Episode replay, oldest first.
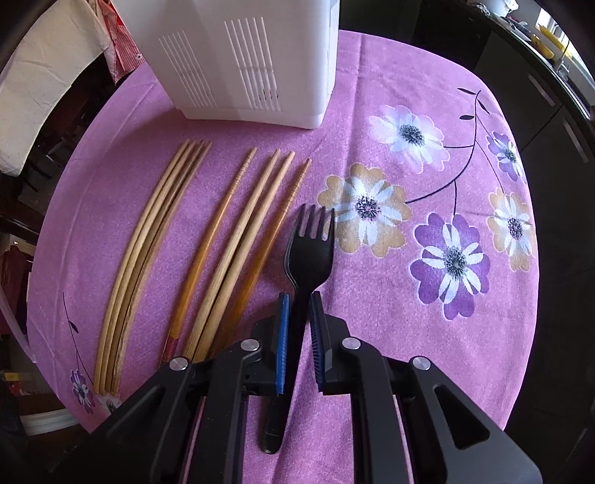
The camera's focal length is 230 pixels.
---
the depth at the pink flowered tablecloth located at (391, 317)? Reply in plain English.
0.124 meters from the camera.

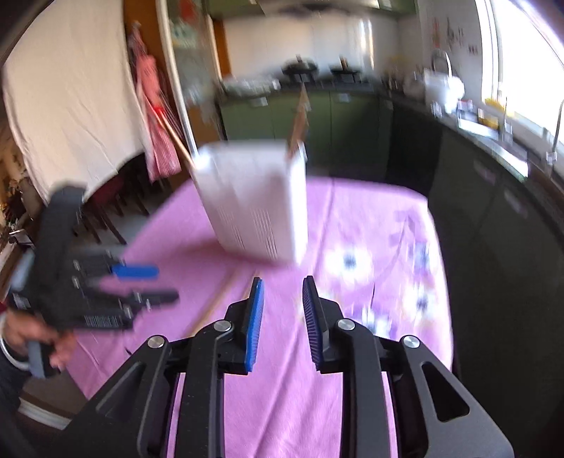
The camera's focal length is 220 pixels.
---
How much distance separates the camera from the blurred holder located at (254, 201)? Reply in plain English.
It's 0.249 meters away.

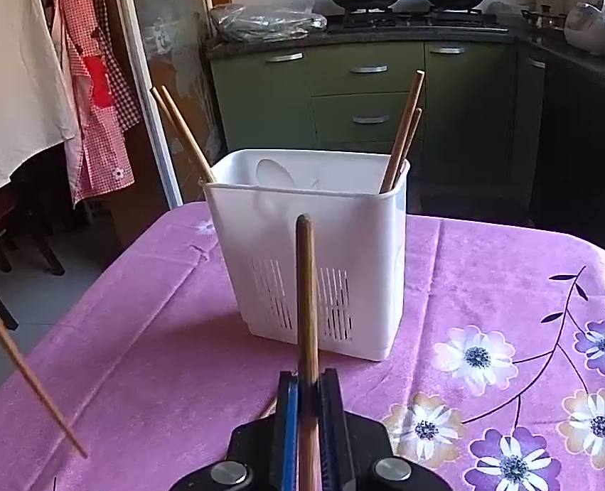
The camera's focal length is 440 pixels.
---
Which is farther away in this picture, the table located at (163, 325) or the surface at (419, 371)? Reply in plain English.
I think the table located at (163, 325).

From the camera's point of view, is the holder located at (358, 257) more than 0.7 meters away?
no

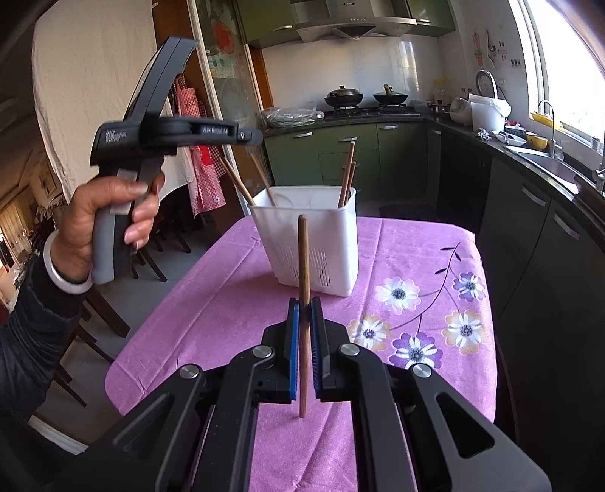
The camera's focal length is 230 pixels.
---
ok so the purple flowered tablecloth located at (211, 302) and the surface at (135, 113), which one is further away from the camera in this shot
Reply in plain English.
The farther one is the purple flowered tablecloth located at (211, 302).

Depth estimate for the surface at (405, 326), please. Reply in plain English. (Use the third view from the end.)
About 0.223 meters from the camera.

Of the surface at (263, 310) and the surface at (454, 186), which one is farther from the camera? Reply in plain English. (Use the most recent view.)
Looks like the surface at (454, 186).

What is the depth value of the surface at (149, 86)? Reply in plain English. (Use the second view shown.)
The depth is 0.853 meters.

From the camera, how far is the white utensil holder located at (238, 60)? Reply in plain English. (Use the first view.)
I'd say 0.103 meters.

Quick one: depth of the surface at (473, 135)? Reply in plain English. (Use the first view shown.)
It's 0.156 meters away.

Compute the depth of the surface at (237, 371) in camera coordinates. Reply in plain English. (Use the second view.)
0.065 meters.

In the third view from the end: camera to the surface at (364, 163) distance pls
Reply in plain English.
1.793 meters or so.

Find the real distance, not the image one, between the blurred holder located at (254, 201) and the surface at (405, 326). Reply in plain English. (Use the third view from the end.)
I'd say 0.245 meters.

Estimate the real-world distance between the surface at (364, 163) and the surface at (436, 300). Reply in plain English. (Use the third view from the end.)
Straight line: 1.799 meters.

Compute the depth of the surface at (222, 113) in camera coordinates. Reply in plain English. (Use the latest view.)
Close to 1.159 meters.

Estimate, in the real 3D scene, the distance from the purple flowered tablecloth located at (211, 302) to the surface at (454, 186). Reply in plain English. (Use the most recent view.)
It comes to 1.435 meters.

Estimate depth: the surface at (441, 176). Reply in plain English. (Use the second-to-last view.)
Around 1.922 meters.

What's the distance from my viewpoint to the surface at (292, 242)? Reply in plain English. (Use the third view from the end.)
Approximately 0.282 meters.

